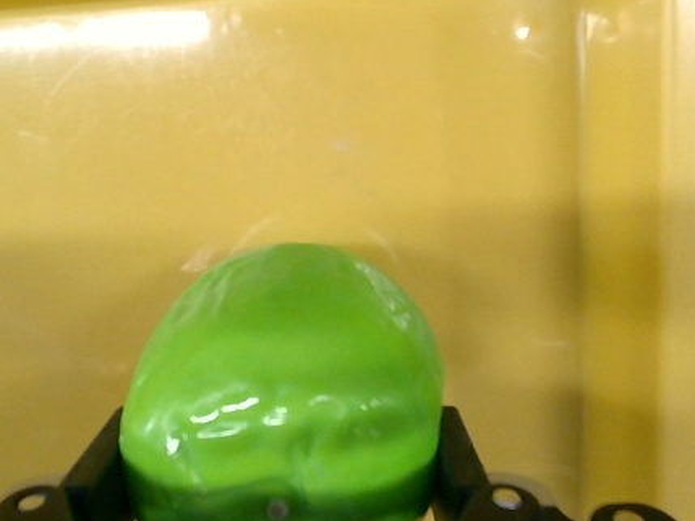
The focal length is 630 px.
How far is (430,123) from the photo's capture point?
176mm

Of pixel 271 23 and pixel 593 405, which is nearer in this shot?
pixel 271 23

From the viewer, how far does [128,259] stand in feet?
0.604

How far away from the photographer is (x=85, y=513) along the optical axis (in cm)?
11.9

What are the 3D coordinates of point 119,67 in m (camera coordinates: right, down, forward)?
(-0.065, -0.055, 0.171)

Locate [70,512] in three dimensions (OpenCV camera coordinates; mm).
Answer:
(-49, 45, 111)

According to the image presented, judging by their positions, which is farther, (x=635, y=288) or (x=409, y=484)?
(x=635, y=288)

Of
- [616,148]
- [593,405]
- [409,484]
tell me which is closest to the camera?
[409,484]

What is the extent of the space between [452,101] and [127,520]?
134 millimetres

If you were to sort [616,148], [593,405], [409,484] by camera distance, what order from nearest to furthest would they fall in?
[409,484]
[616,148]
[593,405]

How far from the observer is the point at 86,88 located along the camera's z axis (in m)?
0.172

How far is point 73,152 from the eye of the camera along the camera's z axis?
176 millimetres

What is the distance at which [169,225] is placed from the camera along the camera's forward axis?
182mm

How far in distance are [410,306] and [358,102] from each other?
59 millimetres

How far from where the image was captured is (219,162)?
17.8 cm

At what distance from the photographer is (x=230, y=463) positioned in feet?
0.418

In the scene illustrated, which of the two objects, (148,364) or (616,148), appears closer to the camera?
(148,364)

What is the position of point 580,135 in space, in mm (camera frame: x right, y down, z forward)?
(65, -35, 177)

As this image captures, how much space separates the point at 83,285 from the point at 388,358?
0.333 ft

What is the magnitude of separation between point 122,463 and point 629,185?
14.1 cm

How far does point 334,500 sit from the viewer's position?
0.427 ft

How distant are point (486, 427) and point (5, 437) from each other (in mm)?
151

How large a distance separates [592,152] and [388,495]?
0.109 meters
